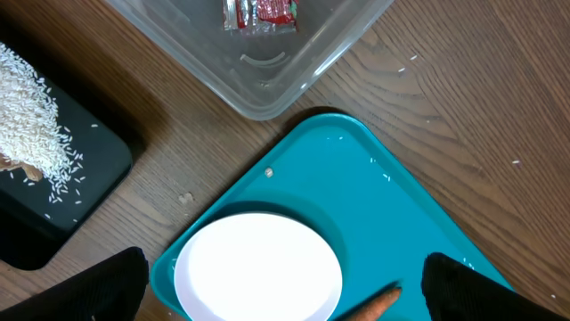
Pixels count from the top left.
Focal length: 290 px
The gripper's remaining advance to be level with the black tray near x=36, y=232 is 7.0 in.
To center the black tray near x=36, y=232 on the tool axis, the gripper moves 10.8 in left and 5.4 in down.
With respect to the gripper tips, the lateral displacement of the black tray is 10.8 in left.
